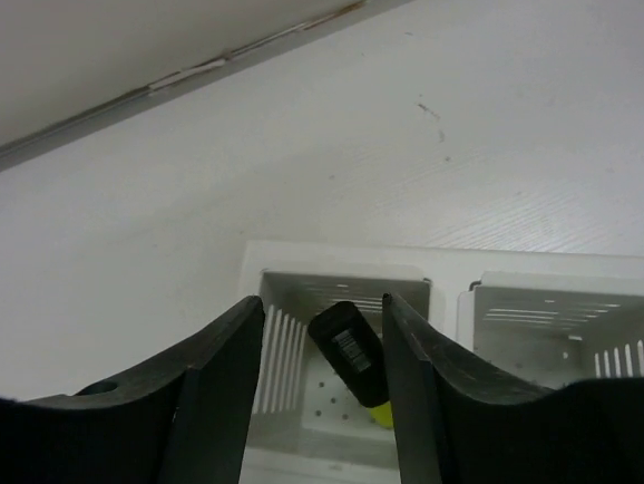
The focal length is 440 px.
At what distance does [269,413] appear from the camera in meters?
0.201

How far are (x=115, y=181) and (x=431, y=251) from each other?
32.8 cm

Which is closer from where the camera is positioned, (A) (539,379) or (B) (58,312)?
(A) (539,379)

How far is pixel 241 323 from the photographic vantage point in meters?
0.115

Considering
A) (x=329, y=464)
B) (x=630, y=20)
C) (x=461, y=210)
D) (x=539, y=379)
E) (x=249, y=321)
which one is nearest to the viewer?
(x=249, y=321)

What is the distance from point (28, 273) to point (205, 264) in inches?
6.60

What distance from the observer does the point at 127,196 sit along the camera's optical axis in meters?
0.396

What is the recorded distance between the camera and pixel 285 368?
220mm

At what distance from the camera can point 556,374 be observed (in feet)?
0.812

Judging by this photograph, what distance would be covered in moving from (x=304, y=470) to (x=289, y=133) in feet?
0.932

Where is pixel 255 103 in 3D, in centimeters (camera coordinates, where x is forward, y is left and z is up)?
(40.4, 6.0, 12.6)

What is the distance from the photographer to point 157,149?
40.8 cm

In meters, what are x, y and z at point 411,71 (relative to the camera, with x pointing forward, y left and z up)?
(0.379, -0.078, 0.147)

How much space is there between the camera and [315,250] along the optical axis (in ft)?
0.641

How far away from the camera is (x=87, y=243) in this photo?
0.386 m

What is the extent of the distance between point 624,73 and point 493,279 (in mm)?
277

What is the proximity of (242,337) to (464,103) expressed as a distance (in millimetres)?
309

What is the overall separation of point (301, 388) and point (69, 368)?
0.206m

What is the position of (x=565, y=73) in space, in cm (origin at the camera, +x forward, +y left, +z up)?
(34.6, -19.6, 13.6)

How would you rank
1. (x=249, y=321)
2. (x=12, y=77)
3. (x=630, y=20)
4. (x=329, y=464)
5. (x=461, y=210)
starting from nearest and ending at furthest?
(x=249, y=321) < (x=329, y=464) < (x=461, y=210) < (x=630, y=20) < (x=12, y=77)

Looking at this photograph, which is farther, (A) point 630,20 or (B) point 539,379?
(A) point 630,20

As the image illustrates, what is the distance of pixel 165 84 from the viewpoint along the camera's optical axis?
1.468 ft

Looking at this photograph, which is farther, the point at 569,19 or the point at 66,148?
the point at 66,148
